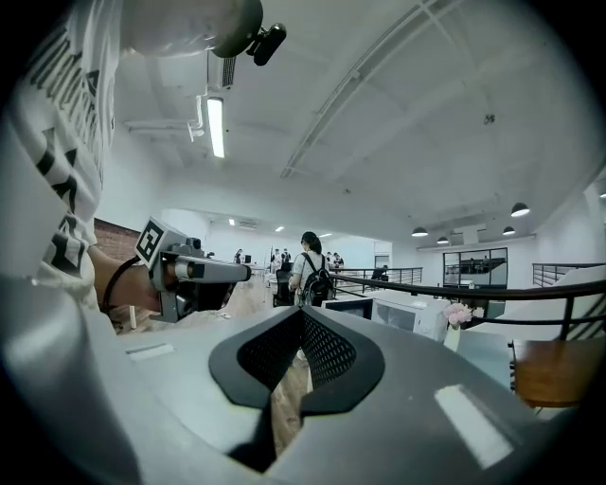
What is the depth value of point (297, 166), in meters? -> approximately 3.394 meters
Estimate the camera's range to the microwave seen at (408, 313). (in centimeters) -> approximately 66.4 centimeters
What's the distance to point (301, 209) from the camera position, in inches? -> approximately 153.3 inches
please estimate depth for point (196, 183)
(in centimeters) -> approximately 291.5 centimeters
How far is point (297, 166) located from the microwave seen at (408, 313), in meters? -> approximately 3.637 meters
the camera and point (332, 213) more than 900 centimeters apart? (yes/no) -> no
